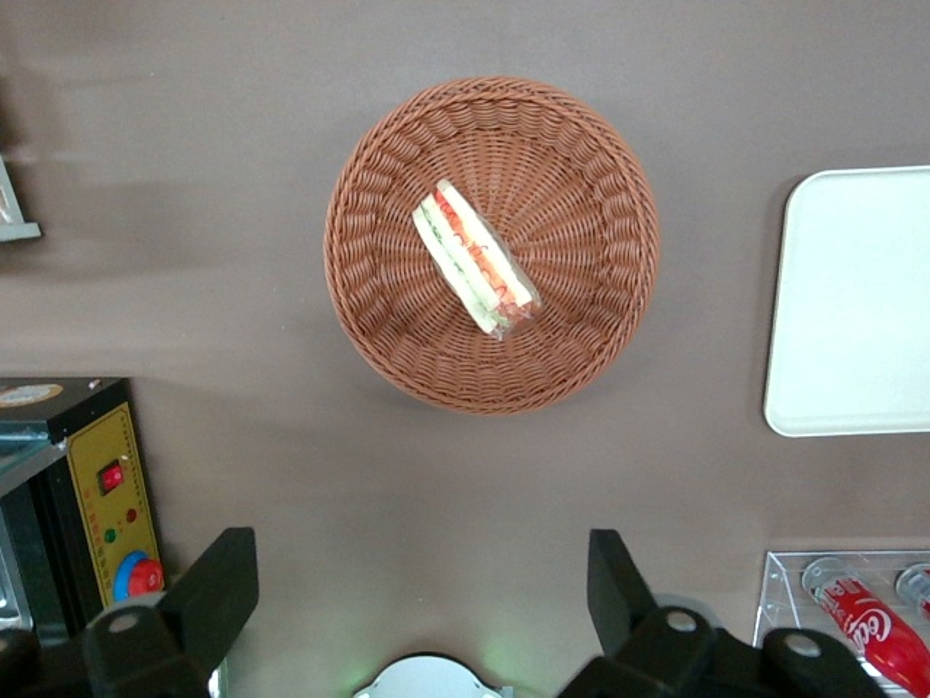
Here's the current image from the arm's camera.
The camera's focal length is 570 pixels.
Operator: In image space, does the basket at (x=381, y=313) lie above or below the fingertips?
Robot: above
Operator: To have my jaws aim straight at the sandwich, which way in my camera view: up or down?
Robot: up
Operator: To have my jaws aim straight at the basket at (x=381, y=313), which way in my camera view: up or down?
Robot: up
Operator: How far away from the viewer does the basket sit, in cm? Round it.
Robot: 55
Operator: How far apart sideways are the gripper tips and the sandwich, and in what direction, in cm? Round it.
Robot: 2 to the right
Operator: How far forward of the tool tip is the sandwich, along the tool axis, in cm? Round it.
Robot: 31
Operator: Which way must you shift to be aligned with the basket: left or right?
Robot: left
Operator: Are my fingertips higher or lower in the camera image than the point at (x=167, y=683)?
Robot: higher
